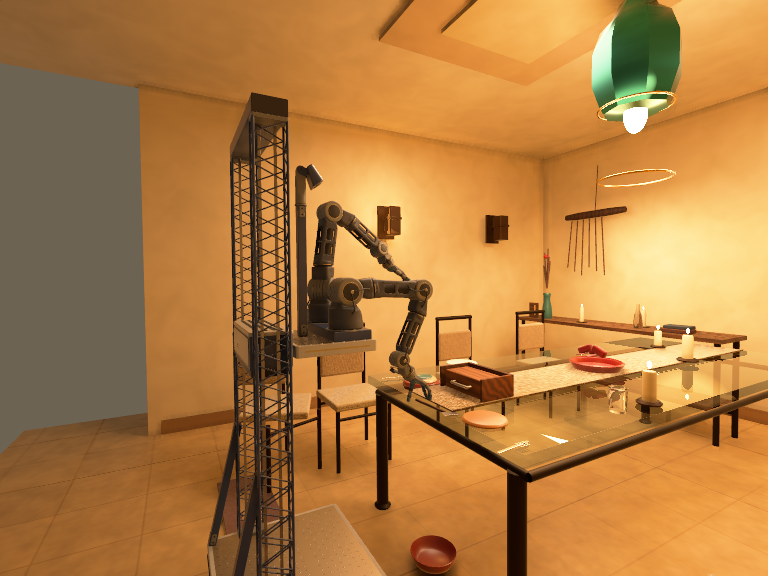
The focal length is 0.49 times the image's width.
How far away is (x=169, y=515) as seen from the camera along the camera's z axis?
2.25 meters

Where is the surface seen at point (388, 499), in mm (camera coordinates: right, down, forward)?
(27, 1255, 2327)

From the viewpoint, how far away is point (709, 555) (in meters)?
1.90

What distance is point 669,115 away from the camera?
406.3 cm

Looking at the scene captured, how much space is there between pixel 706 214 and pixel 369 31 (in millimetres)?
3659

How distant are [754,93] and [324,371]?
453.1cm

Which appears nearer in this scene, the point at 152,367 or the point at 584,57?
the point at 584,57

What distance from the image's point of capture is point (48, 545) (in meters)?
2.01

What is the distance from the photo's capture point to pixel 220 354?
364.2 centimetres

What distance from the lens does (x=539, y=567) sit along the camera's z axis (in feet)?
6.00

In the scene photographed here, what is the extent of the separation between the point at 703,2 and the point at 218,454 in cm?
444.9

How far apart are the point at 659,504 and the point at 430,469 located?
54.12 inches

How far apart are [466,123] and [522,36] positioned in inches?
65.13

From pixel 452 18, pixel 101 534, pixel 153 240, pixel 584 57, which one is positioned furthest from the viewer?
pixel 153 240

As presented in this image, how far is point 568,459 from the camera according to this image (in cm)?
143.7

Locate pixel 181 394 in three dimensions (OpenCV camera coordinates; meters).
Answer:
(-1.806, 0.950, 3.498)

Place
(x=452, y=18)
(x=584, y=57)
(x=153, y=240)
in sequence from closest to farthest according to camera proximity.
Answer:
(x=452, y=18)
(x=584, y=57)
(x=153, y=240)

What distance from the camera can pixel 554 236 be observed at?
17.872ft

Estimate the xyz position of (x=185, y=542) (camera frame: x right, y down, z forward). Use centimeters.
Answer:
(-102.4, 131.3, 202.4)

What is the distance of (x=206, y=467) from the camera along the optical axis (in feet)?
9.26

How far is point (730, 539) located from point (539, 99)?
11.432ft

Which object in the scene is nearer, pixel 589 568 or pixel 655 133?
pixel 589 568

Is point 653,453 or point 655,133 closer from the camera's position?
point 653,453
